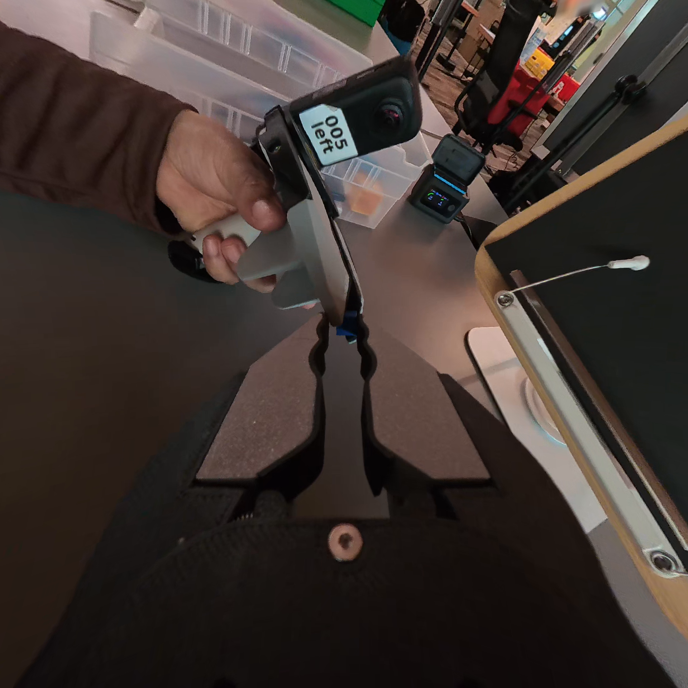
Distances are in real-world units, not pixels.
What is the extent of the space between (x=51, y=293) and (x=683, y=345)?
16.71 inches

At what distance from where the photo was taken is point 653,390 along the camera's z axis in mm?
199

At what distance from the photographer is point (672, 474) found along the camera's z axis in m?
0.187

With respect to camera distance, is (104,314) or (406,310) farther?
(406,310)

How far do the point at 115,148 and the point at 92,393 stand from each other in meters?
0.162

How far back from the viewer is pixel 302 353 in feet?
0.342

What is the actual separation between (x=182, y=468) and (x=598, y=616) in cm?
8.0

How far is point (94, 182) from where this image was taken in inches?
7.90

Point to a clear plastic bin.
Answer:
(230, 63)

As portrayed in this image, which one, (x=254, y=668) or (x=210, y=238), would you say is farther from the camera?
(x=210, y=238)

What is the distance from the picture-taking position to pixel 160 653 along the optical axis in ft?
0.126

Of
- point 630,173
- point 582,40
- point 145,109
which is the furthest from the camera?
point 582,40

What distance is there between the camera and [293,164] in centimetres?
14.6

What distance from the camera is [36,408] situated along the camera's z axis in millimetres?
161

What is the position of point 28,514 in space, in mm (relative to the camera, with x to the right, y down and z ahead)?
(-155, 83, 141)

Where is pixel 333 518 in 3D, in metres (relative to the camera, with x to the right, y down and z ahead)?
(-0.007, 0.118, 0.196)

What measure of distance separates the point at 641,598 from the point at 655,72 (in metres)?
0.788

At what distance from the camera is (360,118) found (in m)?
0.197
